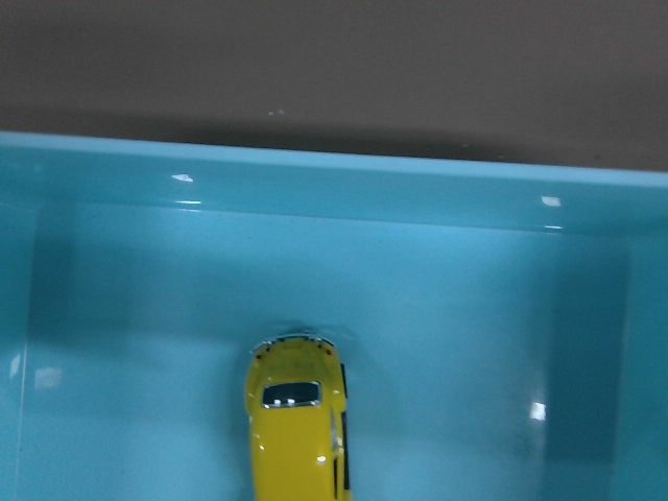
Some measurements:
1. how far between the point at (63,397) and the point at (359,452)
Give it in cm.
15.3 cm
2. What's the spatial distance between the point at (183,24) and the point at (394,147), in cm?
12.6 cm
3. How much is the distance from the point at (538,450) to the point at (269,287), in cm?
15.5 cm
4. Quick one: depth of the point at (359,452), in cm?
23.9 cm
